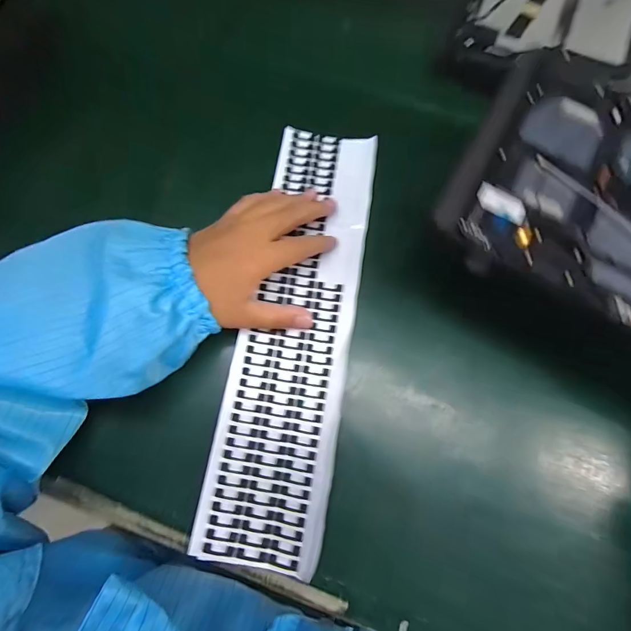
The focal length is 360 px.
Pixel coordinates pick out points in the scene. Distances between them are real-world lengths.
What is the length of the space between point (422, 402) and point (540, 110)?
0.631 feet

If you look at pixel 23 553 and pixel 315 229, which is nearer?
pixel 23 553

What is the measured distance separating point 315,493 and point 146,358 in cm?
13.5

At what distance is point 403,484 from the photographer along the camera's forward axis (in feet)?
0.787

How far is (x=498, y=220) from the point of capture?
0.184 m

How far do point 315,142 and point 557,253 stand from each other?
0.206 meters

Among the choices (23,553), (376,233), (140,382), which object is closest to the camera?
(23,553)

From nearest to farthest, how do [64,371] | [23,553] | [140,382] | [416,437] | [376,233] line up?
[23,553] < [64,371] < [140,382] < [416,437] < [376,233]

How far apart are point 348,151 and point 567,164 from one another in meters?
0.159

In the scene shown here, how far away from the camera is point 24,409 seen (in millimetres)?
217

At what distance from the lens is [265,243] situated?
0.803ft

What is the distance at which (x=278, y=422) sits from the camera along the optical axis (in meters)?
0.248

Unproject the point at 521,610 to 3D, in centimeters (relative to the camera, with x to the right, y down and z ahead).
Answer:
(12.7, 18.2, 22.4)

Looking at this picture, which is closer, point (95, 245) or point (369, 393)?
point (95, 245)

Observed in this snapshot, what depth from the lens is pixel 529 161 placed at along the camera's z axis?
0.199 m

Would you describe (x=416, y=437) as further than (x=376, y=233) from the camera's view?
No

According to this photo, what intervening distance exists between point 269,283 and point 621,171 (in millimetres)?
221

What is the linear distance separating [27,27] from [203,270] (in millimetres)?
285

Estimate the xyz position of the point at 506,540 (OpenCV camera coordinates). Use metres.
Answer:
(0.124, 0.145, 0.235)

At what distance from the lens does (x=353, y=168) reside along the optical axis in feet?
0.971

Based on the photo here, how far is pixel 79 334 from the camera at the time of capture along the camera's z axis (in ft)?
0.677

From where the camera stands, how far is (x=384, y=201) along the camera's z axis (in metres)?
0.286

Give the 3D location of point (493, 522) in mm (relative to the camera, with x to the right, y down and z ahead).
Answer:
(117, 136, 238)
